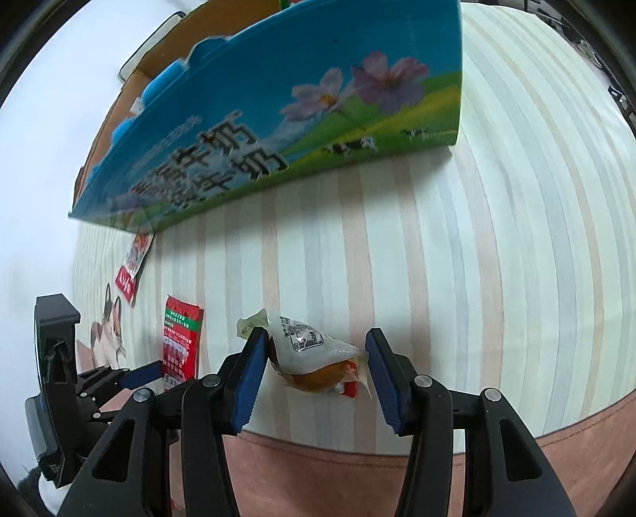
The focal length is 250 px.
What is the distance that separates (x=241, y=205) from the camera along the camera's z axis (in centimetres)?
19.1

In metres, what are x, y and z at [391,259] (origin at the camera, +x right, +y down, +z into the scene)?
(0.045, -0.006, 0.140)

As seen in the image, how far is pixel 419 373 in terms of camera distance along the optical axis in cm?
12.6

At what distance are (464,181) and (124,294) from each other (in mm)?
409

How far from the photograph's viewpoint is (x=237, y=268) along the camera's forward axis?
0.19m

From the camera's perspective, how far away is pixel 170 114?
8.1 cm

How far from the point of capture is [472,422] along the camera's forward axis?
5.8 centimetres

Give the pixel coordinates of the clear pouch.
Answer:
(314, 354)

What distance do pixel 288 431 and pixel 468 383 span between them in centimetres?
13.1

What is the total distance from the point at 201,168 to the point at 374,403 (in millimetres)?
186

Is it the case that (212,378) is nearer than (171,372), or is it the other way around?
(212,378)

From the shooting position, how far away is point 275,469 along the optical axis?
6.17 inches

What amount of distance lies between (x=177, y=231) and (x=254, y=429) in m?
0.21

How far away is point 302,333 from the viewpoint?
12.0 cm

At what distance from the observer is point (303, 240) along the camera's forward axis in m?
0.16

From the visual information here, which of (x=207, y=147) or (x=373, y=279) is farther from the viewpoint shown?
(x=373, y=279)

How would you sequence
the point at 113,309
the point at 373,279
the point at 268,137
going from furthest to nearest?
the point at 113,309 → the point at 373,279 → the point at 268,137

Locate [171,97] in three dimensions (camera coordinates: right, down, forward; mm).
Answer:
(-61, -74, 71)
